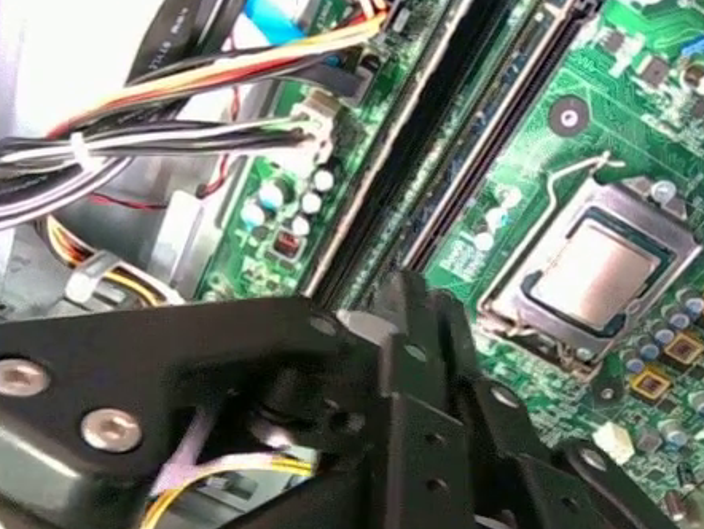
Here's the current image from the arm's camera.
Camera distance of the CPU socket at column 594, row 265? A rough figure will do. Tell me briefly.
Answer:
209 millimeters from the camera.
the CPU socket at column 594, row 265 how wide
A rough figure will do. Tell me briefly.
Answer:
Around 67 millimeters, I'd say.
